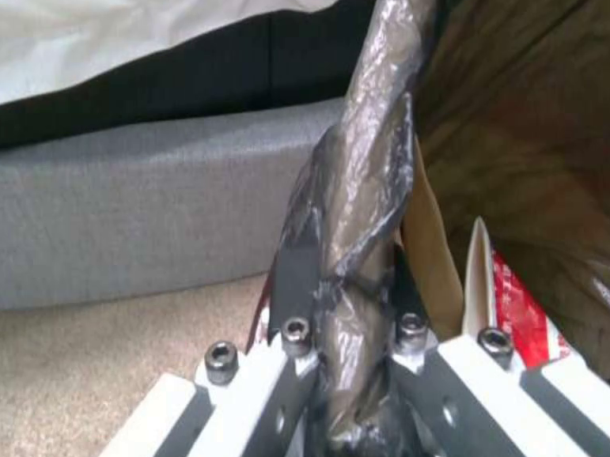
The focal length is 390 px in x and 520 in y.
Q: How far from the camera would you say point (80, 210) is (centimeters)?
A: 40.6 cm, roughly.
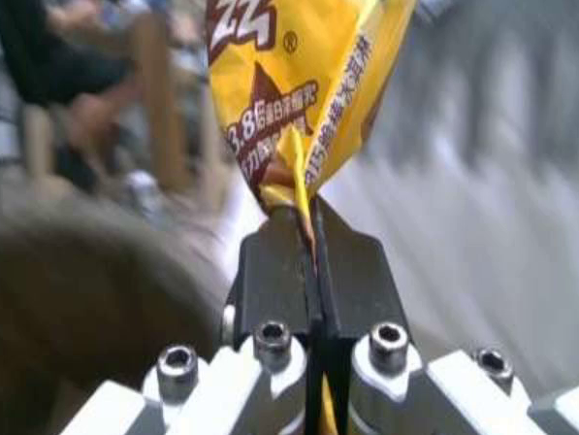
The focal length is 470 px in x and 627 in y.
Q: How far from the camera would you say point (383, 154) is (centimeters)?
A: 44.4 cm, roughly.
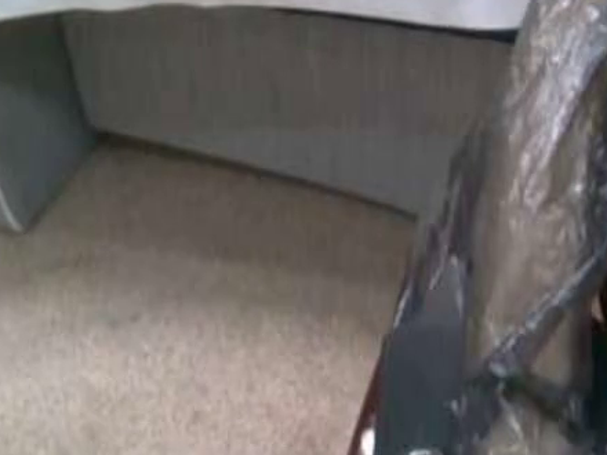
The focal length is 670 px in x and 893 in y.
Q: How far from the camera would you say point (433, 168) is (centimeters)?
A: 58.1 cm, roughly.
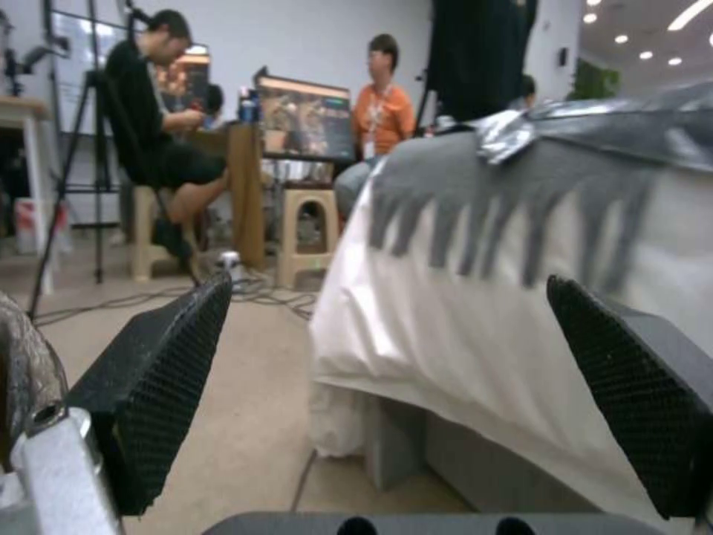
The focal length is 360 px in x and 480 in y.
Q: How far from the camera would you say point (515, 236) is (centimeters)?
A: 44.0 cm, roughly.
